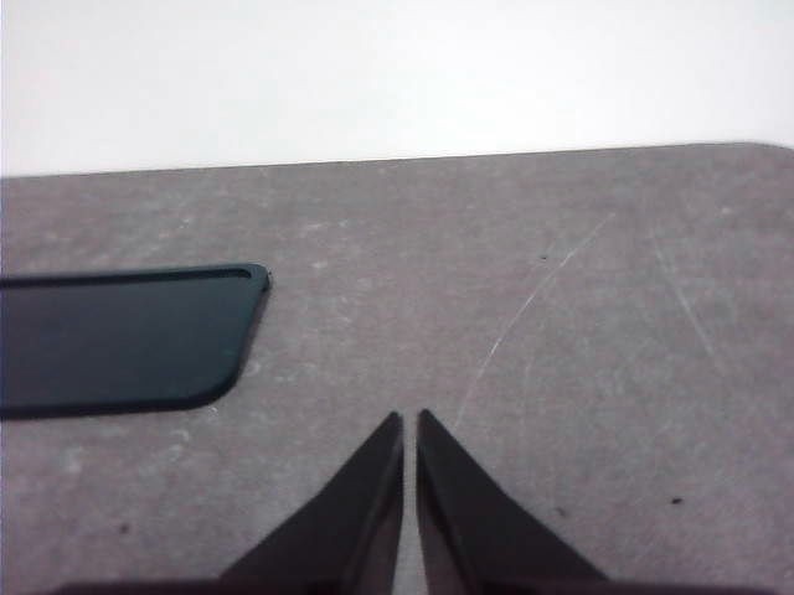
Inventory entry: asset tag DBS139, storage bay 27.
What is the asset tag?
DBS139
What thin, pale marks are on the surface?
Scratches
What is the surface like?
It is a flat, worn, grayish-brown surface with a pale backdrop behind it.
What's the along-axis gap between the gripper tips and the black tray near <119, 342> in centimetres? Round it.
23
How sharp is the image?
Slightly blurry and grainy
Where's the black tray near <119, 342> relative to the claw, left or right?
left
